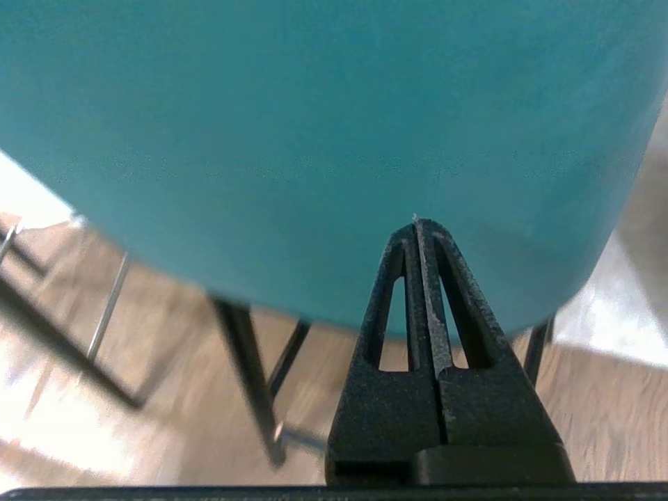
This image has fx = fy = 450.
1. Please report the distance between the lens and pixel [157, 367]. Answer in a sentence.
It's 99.2 cm away.
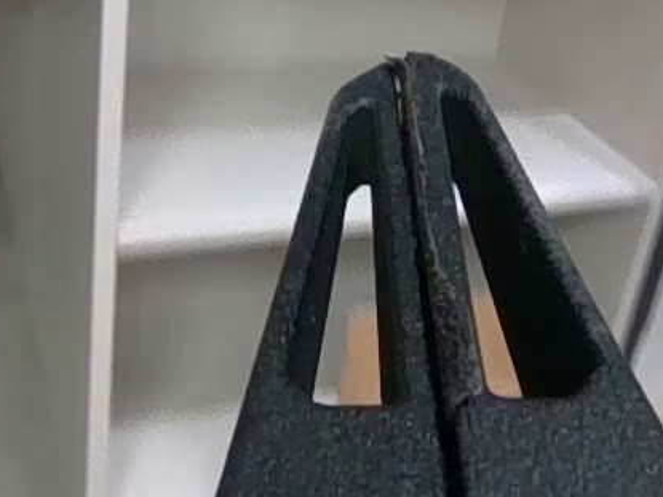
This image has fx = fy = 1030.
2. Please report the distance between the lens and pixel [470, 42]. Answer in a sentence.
It's 126.2 cm away.
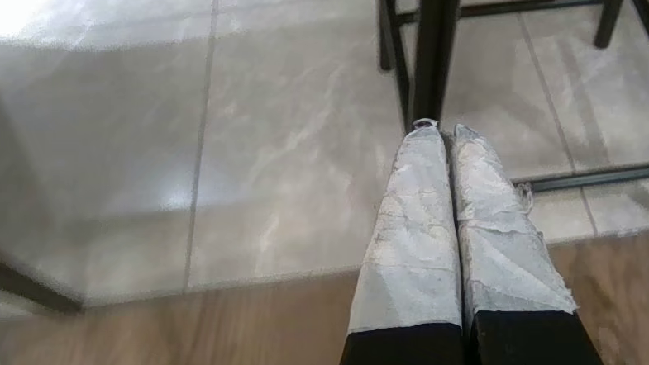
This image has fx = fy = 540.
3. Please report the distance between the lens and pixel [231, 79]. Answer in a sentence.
It's 102.7 cm away.
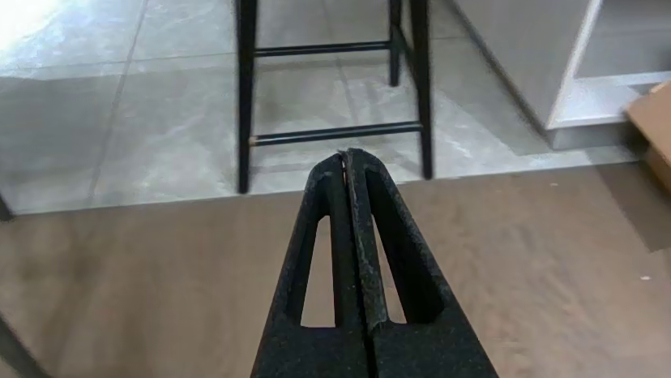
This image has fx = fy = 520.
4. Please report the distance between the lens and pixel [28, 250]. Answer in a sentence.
It's 98.3 cm away.
